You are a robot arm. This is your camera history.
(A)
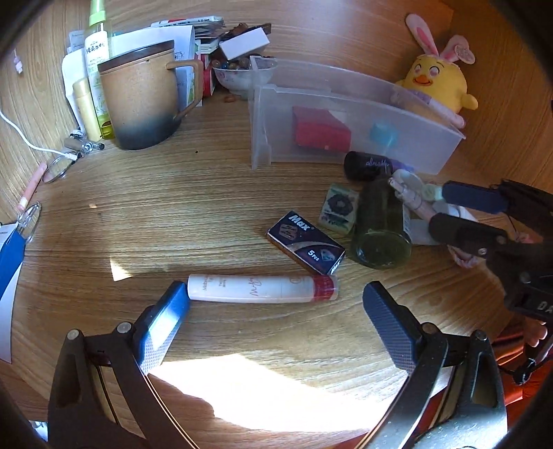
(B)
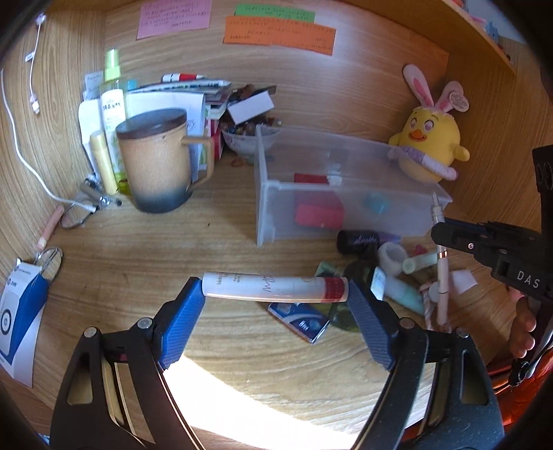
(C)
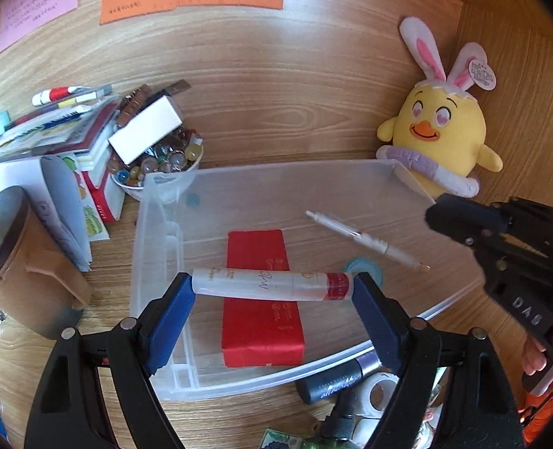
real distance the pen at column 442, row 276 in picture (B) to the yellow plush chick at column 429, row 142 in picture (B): 318 mm
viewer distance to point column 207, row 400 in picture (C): 133 mm
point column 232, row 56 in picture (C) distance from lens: 217 mm
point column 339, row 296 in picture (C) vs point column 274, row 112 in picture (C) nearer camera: point column 339, row 296 in picture (C)
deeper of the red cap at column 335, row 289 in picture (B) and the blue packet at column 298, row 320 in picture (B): the blue packet
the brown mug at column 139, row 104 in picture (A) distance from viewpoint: 153 mm
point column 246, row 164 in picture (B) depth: 354 mm
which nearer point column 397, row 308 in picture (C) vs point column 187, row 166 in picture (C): point column 397, row 308 in picture (C)
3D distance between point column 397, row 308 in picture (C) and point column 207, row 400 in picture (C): 148 mm
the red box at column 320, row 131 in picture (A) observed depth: 168 mm
